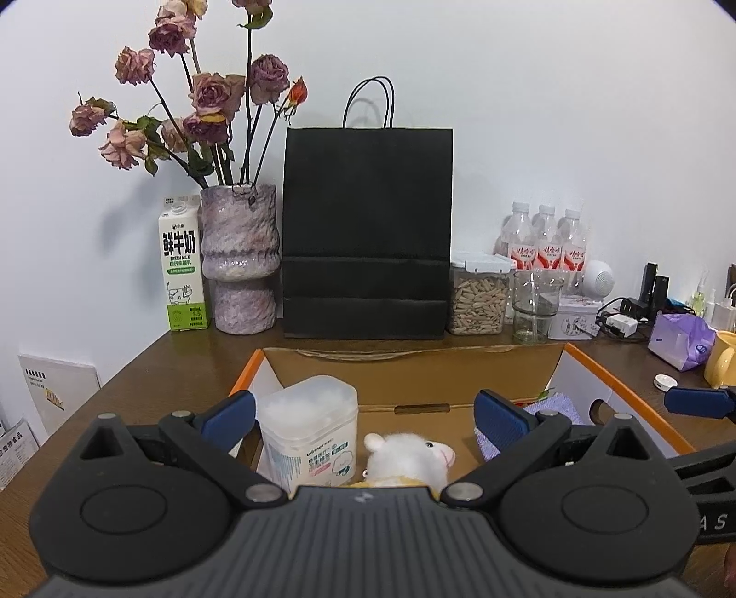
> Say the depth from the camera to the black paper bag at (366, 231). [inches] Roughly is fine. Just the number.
20
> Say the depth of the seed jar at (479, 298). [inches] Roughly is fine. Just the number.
21
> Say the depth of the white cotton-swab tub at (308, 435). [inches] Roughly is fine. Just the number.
8
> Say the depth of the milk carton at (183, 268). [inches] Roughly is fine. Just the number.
20
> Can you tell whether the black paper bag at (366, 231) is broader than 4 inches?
yes
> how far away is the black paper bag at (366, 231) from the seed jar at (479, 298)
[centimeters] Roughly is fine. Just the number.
21
